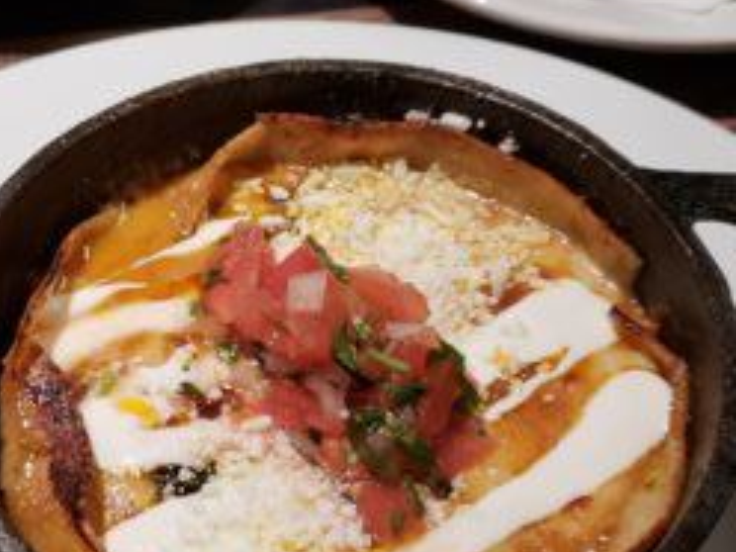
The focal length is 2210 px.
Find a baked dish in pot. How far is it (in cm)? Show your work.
Position in the image: (345, 405)
Edge pixels: (1, 411), (684, 393)
Span in pixels = sqrt((684 - 1)^2 + (411 - 393)^2) = 683 px
Actual span ≈ 14.3 cm
Depth = focal length * actual span / span in pixels = 2210 * 14.3 / 683 = 46.3 cm
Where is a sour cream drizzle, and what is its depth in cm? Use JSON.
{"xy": [494, 514], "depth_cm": 45.3}
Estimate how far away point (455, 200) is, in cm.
51.3
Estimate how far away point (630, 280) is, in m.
0.49
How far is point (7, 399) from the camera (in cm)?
47.0
